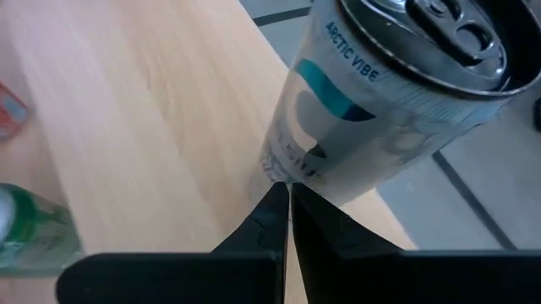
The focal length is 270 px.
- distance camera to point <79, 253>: 10.7 in
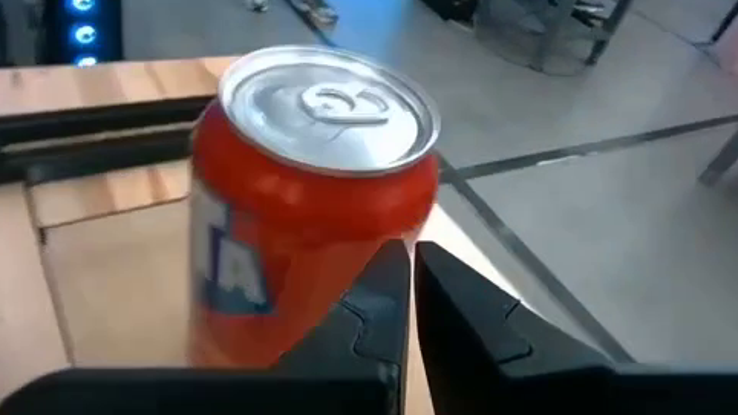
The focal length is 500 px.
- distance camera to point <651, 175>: 94.5 in
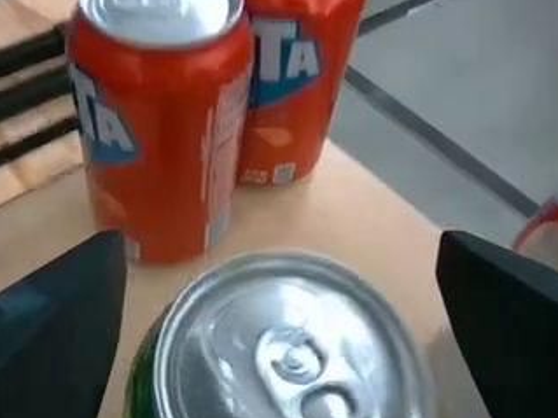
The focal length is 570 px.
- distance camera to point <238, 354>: 4.3 in
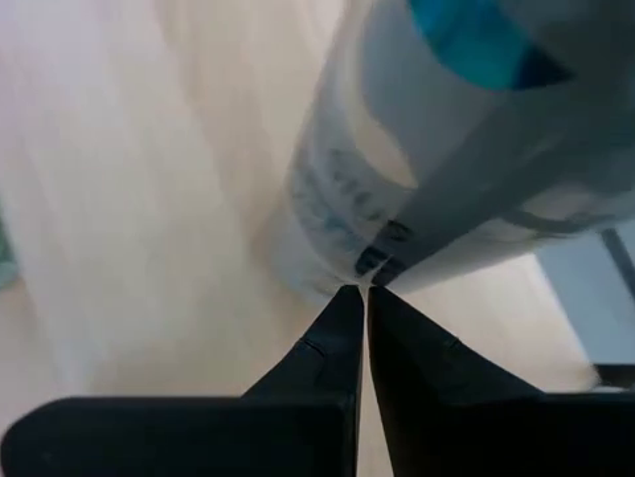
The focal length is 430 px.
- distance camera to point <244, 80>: 7.4 in
